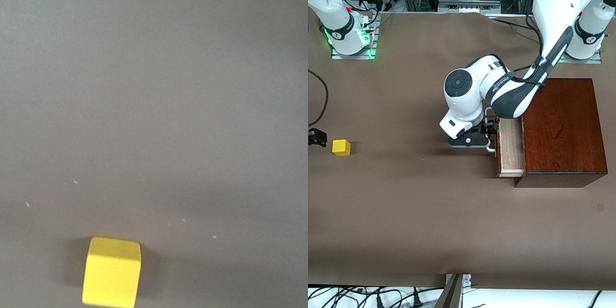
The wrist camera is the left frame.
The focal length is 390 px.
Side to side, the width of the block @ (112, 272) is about 51 mm.
